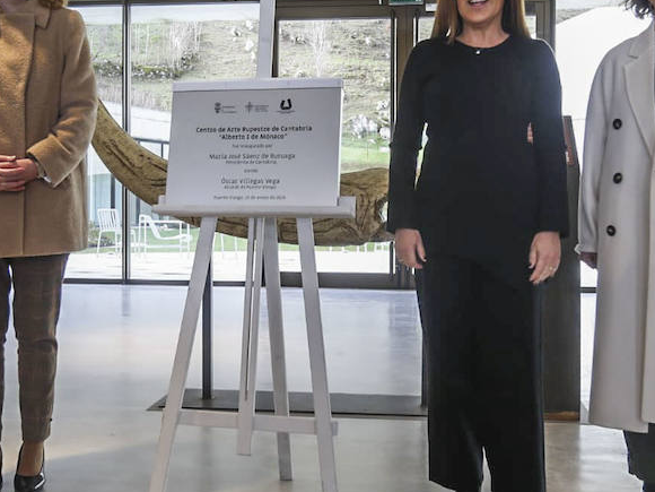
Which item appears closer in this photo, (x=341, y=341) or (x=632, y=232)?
(x=632, y=232)

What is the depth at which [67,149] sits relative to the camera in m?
2.39

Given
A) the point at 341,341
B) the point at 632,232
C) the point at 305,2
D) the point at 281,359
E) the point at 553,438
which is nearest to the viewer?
the point at 632,232

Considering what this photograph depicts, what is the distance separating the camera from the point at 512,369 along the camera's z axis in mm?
2147

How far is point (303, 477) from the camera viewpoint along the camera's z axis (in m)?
2.76

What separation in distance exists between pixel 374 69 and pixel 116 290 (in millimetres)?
3403

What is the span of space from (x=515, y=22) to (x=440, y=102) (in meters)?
0.28

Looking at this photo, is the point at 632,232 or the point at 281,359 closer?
the point at 632,232

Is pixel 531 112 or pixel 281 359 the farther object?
pixel 281 359

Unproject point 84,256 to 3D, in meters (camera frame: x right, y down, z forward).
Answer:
(-2.68, 0.11, 9.72)

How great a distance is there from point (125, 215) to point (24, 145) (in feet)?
23.2

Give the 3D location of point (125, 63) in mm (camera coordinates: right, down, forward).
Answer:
(-2134, -1929, 9259)

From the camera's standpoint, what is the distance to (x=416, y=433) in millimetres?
3300

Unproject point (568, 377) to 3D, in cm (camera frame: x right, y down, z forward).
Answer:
(97, 52, 356)

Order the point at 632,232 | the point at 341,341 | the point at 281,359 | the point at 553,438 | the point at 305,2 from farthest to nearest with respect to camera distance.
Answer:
1. the point at 305,2
2. the point at 341,341
3. the point at 553,438
4. the point at 281,359
5. the point at 632,232

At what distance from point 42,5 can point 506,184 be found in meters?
1.40

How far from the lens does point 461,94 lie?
2167mm

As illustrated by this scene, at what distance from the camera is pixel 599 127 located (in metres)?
2.20

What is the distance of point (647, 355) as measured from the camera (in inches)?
81.6

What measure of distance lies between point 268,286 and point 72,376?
222 cm

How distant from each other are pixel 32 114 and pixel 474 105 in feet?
3.96

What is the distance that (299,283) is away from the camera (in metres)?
8.73

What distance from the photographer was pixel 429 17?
344 inches
